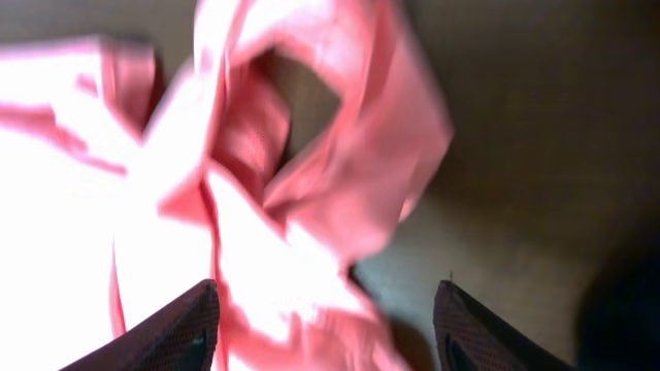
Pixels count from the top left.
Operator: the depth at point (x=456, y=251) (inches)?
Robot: Approx. 5.1in
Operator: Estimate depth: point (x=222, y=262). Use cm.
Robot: Approx. 15.6cm
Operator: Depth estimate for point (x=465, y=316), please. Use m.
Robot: Approx. 0.074m
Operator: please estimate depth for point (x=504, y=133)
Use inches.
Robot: Approx. 4.8in
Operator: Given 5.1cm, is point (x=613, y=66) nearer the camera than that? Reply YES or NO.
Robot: NO
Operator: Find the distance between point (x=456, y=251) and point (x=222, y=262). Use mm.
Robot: Approx. 103mm
